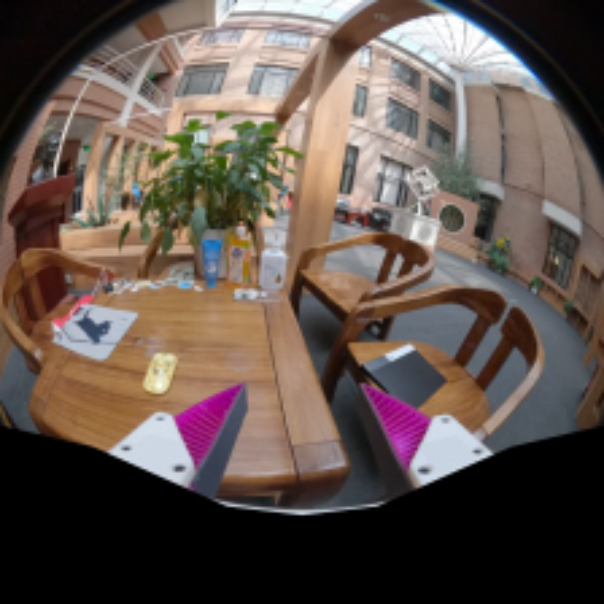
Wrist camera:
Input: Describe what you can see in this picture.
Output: A gripper reaches toward a wooden table holding bottles, a yellow object and other small items, with wooden chairs and leafy plants around it in a glass-roofed courtyard.
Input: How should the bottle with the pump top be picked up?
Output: Grip its body upright, avoiding the pump.
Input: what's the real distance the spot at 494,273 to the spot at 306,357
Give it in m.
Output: approximately 8.28m
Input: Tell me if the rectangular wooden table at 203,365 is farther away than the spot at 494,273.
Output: no
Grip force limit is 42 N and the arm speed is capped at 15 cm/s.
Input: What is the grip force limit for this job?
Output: The grip force limit is 42 N.
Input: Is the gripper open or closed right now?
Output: The gripper is open.
